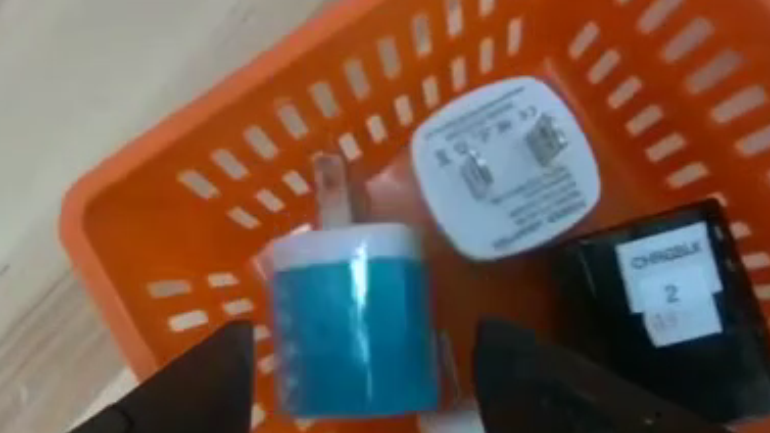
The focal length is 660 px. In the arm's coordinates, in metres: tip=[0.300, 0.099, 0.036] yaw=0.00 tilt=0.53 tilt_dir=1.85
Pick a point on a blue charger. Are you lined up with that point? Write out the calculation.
Blue charger: pixel (354, 327)
Going straight down, the gripper lands at: (379, 342)
Error right in the image ≈ -0.004 m
Error up in the image ≈ 0.003 m
Image right, in the arm's axes = (cos(yaw), sin(yaw)) = (cos(0.00), sin(0.00)) = (1.000, 0.000)
Image up, in the arm's axes = (-sin(yaw), cos(yaw)) = (0.000, 1.000)
Move = error right × image right + error up × image up = -0.004 × (1.000, 0.000) + 0.003 × (0.000, 1.000) = (-0.004, 0.003) m
Goal = tip + move = (0.300, 0.099) + (-0.004, 0.003) = (0.296, 0.102) m
Length of the move = √((-0.004)² + 0.003²) = 0.005 m
Lined up (within 0.02 m)? 0.005 < 0.02, so yes
